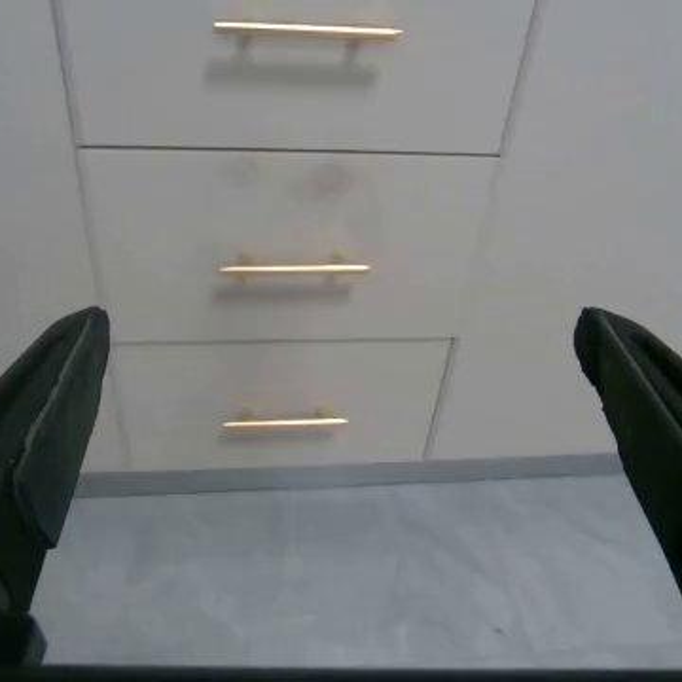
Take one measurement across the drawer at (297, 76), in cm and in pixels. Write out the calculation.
Actual size: about 37.1 cm
Edge pixels: (71, 76), (514, 76)
Apparent size = 514 - 71 = 443 px
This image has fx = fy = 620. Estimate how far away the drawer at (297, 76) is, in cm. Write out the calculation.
Distance from the camera = focal length * actual size / apparent size = 620 * 37.1 / 443 = 51.9 cm
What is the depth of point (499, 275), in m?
0.65
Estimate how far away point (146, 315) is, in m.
0.64
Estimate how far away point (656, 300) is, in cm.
69.4
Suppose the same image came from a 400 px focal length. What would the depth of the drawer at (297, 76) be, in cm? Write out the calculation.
Distance from the camera = focal length * actual size / apparent size = 400 * 37.1 / 443 = 33.5 cm
